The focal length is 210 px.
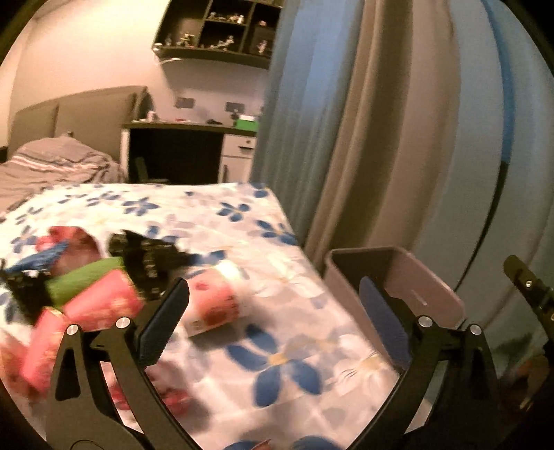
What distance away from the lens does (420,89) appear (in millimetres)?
308

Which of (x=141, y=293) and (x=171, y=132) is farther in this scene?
(x=171, y=132)

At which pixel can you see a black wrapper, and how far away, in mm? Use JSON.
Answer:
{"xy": [149, 256], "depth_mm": 227}

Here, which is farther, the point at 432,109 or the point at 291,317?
the point at 432,109

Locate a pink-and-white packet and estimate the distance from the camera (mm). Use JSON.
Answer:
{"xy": [215, 297], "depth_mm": 190}

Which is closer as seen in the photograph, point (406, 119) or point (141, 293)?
point (141, 293)

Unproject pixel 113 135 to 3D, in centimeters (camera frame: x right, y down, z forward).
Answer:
(-125.6, -66.0, 118.8)

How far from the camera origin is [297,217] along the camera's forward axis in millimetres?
703

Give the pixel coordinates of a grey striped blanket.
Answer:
[52, 159]

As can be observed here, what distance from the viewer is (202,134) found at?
131.7 centimetres

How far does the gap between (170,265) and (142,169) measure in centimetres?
151.7

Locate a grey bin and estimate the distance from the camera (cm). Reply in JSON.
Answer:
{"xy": [415, 277], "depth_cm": 36.7}

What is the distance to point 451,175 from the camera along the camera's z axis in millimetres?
300

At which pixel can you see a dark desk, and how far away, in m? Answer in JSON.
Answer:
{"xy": [180, 148], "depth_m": 1.394}

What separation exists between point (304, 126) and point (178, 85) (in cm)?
148.3

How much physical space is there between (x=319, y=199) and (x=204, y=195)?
0.335 metres

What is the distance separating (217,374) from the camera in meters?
0.163

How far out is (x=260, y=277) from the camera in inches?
12.44

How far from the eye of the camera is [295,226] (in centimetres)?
70.8

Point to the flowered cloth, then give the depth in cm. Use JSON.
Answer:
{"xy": [277, 360], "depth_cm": 19.2}

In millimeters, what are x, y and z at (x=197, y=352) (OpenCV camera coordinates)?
(-81, 139, 179)

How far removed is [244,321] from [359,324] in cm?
14.8

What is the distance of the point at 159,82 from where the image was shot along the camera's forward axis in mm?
1369
